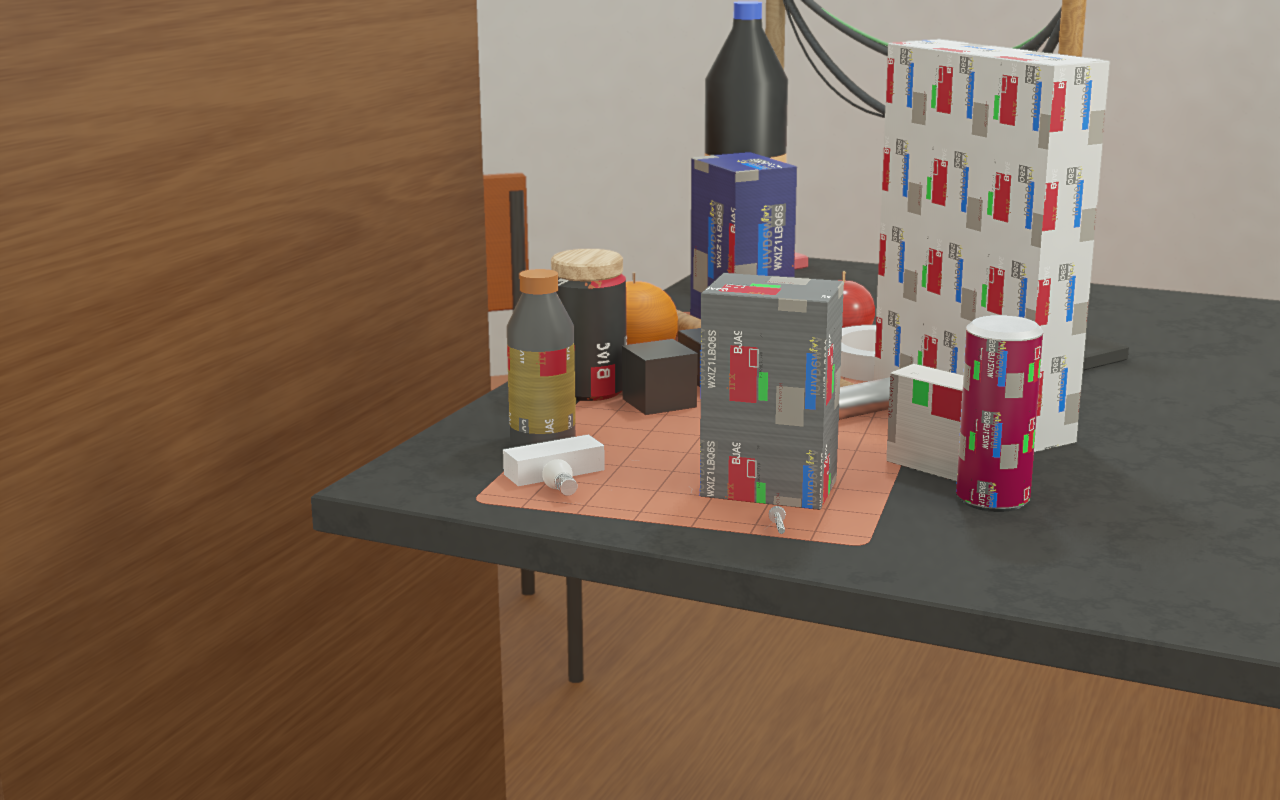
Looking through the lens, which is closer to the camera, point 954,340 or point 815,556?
point 815,556

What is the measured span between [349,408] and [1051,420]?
2.916ft

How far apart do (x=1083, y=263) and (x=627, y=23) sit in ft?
9.29

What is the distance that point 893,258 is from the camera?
1.35 m

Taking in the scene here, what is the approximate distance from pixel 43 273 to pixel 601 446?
21.10 inches

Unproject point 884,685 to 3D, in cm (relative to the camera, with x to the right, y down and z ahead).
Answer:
(43.6, 50.9, 279.9)

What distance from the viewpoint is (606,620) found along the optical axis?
3.05 metres

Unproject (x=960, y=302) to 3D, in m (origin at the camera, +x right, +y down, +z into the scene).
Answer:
(0.261, -0.079, 1.278)

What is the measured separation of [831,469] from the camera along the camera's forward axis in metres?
1.16

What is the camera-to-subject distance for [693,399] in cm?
135.1

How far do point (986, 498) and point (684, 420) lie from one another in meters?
0.29

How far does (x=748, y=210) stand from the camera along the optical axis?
1.52 metres

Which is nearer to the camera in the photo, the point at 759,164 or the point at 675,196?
the point at 759,164

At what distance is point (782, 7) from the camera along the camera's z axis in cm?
174.9

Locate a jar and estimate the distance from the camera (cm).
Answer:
(594, 318), 134.3 cm

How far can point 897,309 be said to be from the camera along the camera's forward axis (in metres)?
1.35

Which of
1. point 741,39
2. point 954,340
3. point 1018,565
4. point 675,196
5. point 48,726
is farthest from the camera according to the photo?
point 675,196

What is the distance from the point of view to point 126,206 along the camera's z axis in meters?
1.45
